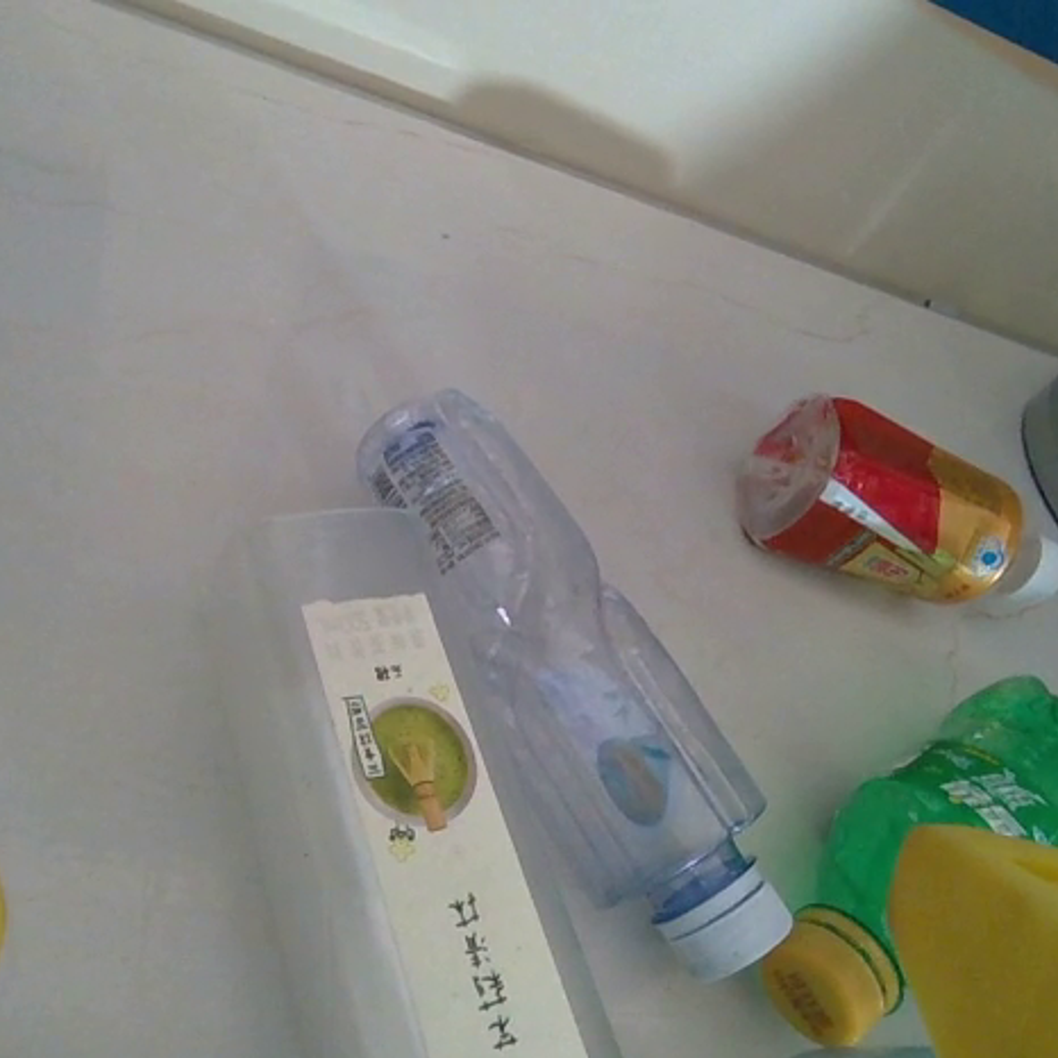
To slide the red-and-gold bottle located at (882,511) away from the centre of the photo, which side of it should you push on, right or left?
left
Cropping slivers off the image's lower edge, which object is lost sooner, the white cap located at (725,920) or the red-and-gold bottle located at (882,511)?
the white cap
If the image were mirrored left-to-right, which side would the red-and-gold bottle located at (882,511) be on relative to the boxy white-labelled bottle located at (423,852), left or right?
left
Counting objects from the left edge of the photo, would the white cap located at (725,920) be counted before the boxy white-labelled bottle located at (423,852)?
no
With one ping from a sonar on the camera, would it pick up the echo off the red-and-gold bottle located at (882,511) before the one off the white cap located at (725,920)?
no
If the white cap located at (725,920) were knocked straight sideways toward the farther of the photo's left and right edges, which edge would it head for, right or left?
left
